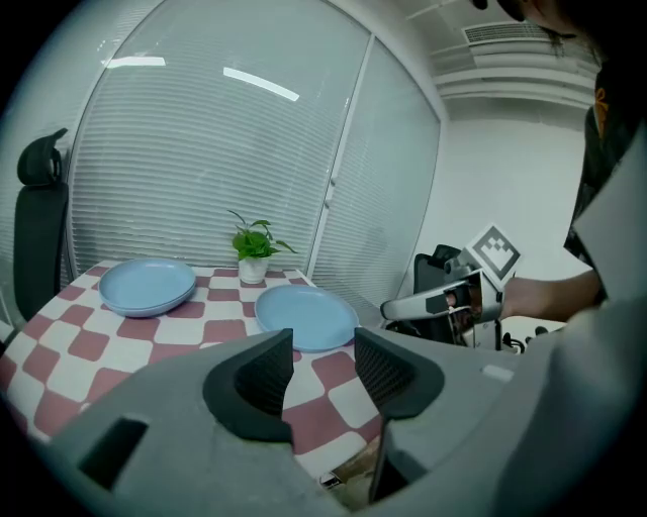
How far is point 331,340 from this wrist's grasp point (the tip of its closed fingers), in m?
0.236

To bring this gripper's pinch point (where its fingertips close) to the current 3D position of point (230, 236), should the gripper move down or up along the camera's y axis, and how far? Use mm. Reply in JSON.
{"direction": "up", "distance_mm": 126}

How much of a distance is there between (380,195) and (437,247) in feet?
1.898

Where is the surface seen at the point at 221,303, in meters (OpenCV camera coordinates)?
(-0.252, 0.118, 0.329)

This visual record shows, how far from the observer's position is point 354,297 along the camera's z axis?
40.83 inches

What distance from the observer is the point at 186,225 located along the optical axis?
16.71 inches

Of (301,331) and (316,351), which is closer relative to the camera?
(316,351)

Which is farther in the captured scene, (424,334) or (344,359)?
(344,359)

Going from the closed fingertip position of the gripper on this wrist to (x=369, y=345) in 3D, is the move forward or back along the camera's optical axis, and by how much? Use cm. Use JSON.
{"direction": "back", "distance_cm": 3.2}

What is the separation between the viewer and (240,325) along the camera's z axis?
281 millimetres

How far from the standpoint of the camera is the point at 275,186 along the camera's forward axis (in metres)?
0.556

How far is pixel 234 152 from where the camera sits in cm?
43.3

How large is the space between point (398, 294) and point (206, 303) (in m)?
1.544

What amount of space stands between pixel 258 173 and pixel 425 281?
1205mm

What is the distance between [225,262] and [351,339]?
1.728 ft

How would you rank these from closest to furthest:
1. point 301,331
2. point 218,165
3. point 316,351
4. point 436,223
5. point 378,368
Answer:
point 378,368 → point 316,351 → point 301,331 → point 218,165 → point 436,223

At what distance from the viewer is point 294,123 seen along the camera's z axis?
497mm

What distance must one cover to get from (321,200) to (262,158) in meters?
0.311

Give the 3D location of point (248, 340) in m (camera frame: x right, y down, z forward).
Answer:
(-0.039, 0.044, 0.068)

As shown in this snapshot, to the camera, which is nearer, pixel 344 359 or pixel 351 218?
pixel 344 359

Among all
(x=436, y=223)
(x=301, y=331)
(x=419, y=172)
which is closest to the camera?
(x=301, y=331)

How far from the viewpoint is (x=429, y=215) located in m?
1.254

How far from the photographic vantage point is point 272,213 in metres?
0.586

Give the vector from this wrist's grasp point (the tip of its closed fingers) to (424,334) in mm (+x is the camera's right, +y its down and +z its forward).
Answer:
(125, 52, 58)

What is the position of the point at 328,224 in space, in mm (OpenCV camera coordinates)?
(22, -153, 732)

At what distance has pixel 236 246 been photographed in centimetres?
43.7

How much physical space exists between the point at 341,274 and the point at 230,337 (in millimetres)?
706
